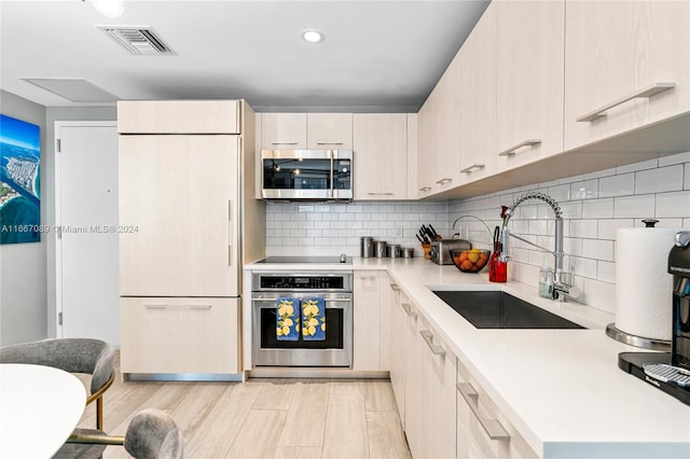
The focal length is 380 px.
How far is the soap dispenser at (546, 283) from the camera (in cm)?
167.1
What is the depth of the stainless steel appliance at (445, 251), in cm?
295.3
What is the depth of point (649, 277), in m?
0.962
